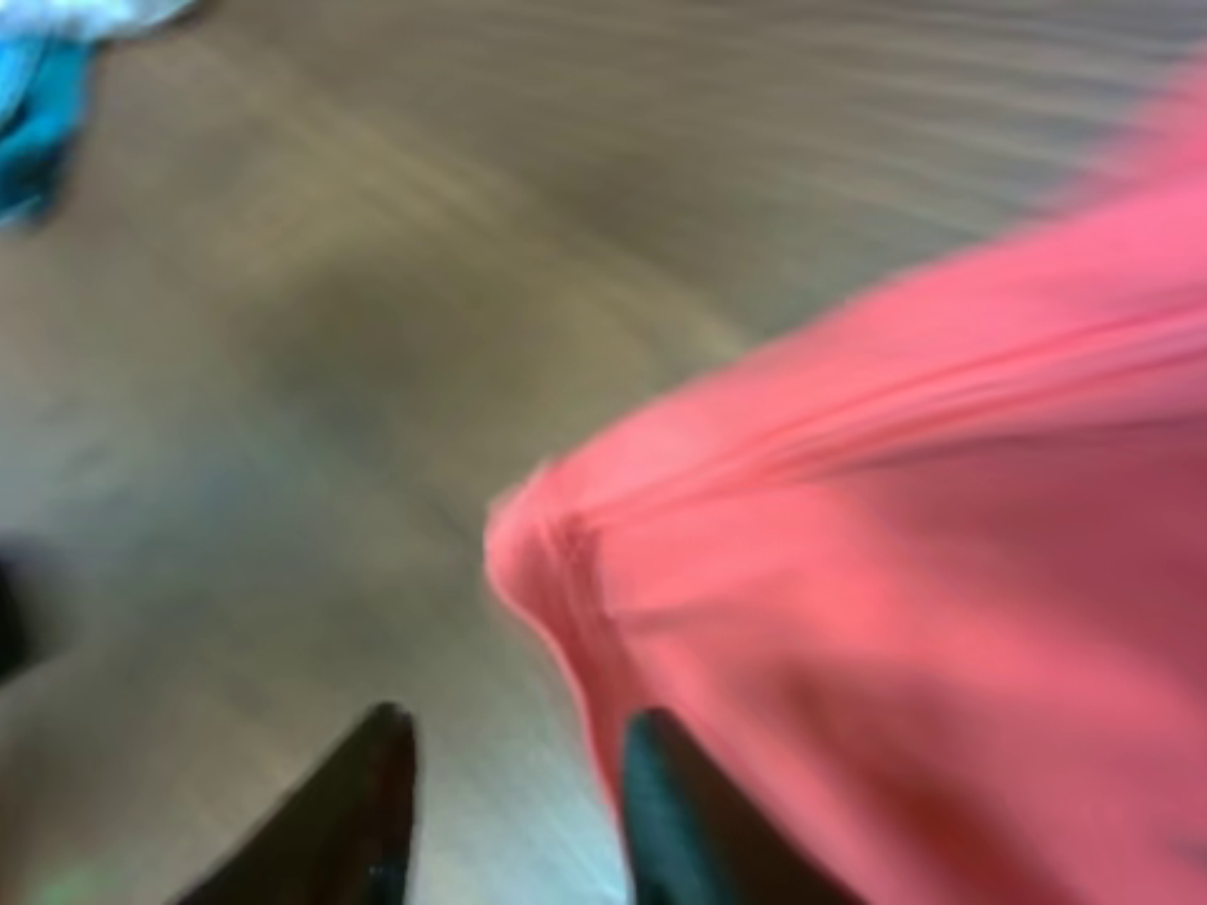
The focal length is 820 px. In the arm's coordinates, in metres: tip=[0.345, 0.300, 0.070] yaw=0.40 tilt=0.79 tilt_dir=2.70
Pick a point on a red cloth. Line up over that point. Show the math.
Red cloth: at (939, 551)
Going straight down, the gripper lands at: (740, 673)
Offset right in the picture ≈ 0.036 m
Offset up in the picture ≈ 0.024 m
Picture right, in the arm's axes = (cos(yaw), sin(yaw)) = (cos(0.40), sin(0.40)) = (0.921, 0.389)
Picture up, in the arm's axes = (-sin(yaw), cos(yaw)) = (-0.389, 0.921)
Move = offset right * picture right + offset up * picture up = 0.036 * (0.921, 0.389) + 0.024 * (-0.389, 0.921) = (0.024, 0.036) m
Goal = tip + move = (0.345, 0.300) + (0.024, 0.036) = (0.369, 0.336) m
Length of the move = sqrt(0.024^2 + 0.036^2) = 0.043 m
Lined up before moving (within 0.02 m)? 0.043 >= 0.02, so no
